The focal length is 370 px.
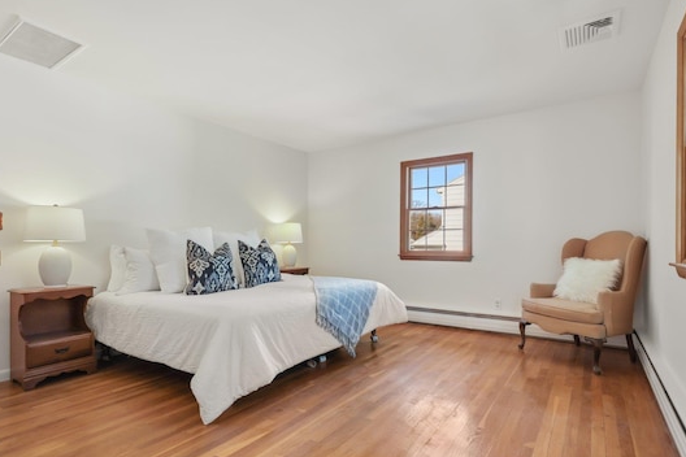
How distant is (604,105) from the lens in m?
3.54

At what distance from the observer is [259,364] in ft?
7.18

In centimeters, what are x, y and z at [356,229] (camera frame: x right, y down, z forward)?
(20, 2, 523)

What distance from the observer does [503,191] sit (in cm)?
407

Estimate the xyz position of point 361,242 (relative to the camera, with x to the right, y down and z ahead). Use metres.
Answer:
(0.27, 0.20, 5.17)

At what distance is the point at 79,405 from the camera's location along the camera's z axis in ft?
7.53

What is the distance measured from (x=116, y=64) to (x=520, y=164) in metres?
3.82

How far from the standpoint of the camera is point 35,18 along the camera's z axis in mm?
2412

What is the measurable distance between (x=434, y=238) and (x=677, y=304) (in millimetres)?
2768

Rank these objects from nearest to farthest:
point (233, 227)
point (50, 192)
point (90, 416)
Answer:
1. point (90, 416)
2. point (50, 192)
3. point (233, 227)

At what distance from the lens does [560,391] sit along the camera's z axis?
2388 millimetres

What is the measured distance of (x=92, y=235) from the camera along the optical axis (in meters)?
3.33

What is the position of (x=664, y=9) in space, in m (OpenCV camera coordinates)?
(1.94, -1.31, 2.24)

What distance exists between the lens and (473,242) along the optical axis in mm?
4234

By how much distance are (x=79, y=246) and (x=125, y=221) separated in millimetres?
427

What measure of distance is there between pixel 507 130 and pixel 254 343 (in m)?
3.47

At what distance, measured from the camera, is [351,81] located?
326cm

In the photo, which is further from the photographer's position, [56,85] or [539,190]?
[539,190]

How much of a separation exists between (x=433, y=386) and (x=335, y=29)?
8.16ft

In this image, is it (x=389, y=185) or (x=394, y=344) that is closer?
(x=394, y=344)

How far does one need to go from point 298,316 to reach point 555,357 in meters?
2.29

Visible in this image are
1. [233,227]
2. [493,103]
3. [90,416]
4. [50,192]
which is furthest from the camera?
[233,227]

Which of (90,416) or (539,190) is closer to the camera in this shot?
(90,416)
